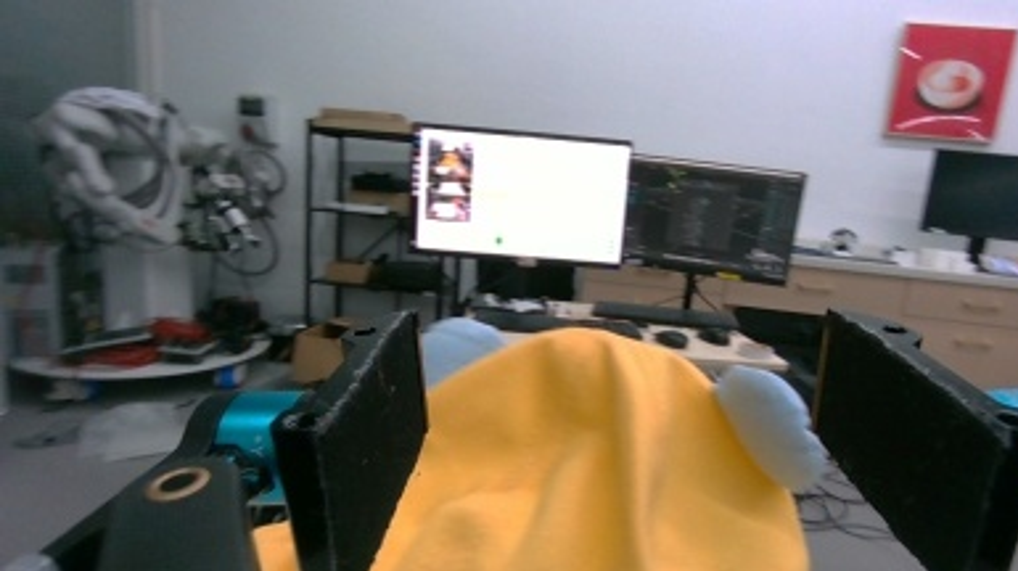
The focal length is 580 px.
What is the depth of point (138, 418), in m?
2.172
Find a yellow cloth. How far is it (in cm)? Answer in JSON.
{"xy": [593, 519], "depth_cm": 15.7}
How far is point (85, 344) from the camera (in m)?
2.304
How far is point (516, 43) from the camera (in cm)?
283.2
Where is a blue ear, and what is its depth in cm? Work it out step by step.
Position in the image: (765, 408)
Opposite edges: (744, 369), (807, 488)
Span in pixels = √((807 − 744)² + (488 − 369)²) = 135 px
Physical span ≈ 4.2 cm
Distance from the camera = focal length × physical span / span in pixels = 580 × 4.2 / 135 = 18.0 cm
